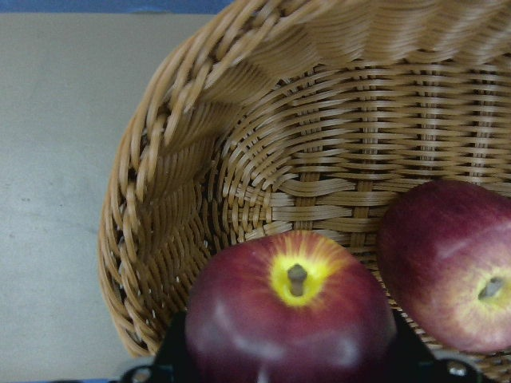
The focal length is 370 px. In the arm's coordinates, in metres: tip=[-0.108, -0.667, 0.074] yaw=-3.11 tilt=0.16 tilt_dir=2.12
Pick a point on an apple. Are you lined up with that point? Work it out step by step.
Apple: at (286, 309)
Where the gripper would land: (268, 261)
Offset right in the image ≈ -0.004 m
Offset up in the image ≈ 0.028 m, after correcting for the viewing angle (in raw pixels, the point is below the landing spot)
Image right, in the arm's axes = (cos(yaw), sin(yaw)) = (cos(-3.11), sin(-3.11)) = (-1.000, -0.032)
Image up, in the arm's axes = (-sin(yaw), cos(yaw)) = (0.032, -1.000)
Move = offset right * image right + offset up * image up = -0.004 * (-1.000, -0.032) + 0.028 * (0.032, -1.000) = (0.005, -0.028) m
New position = tip + move = (-0.108, -0.667) + (0.005, -0.028) = (-0.103, -0.695) m
Length of the move = sqrt(0.005^2 + (-0.028)^2) = 0.028 m
Lined up (within 0.02 m)? 0.028 >= 0.02, so no
